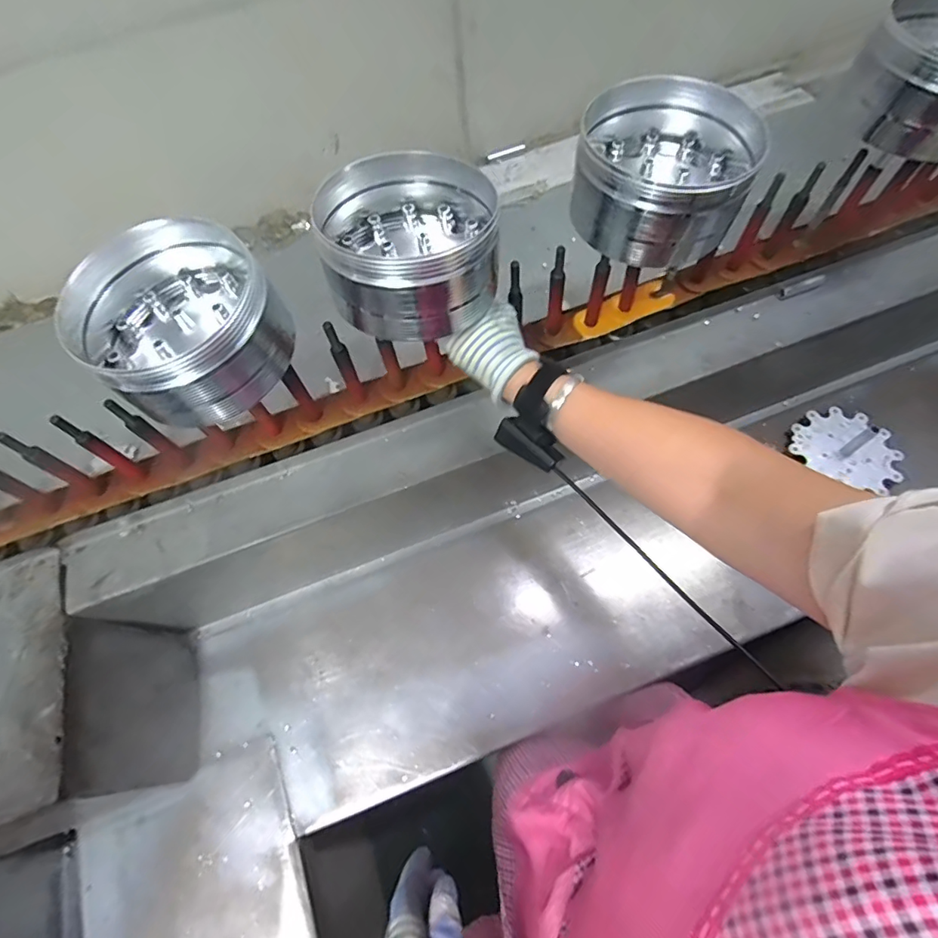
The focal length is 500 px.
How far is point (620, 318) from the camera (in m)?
0.64
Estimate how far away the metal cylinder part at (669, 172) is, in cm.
49.1
